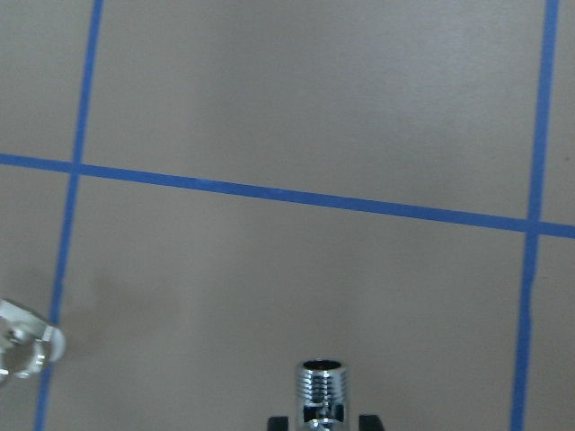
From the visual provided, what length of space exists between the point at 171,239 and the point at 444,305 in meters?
0.242

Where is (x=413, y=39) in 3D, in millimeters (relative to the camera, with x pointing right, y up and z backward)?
(108, 149, -354)

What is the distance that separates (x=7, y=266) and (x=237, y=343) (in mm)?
242

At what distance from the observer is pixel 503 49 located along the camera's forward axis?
0.342m

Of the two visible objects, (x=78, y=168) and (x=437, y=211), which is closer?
(x=437, y=211)

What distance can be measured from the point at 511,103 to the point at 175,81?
29.4 cm

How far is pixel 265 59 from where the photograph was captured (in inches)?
14.75

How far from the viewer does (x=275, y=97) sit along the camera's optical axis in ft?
1.216

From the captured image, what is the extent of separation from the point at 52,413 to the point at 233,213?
0.836 feet

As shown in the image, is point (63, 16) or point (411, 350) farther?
point (63, 16)

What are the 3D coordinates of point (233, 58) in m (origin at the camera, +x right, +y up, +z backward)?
(-0.050, 0.142, -0.380)

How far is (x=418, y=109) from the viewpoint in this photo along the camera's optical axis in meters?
0.350

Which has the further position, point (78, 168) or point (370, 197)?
point (78, 168)

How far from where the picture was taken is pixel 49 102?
0.408 m

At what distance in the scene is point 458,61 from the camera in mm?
347

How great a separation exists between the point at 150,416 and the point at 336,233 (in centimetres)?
23.3

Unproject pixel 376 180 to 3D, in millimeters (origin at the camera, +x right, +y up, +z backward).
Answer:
(76, 29, -351)

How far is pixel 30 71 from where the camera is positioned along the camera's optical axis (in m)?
0.414

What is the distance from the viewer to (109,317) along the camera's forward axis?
38.3 centimetres

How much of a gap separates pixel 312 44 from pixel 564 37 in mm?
206

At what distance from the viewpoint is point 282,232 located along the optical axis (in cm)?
36.1
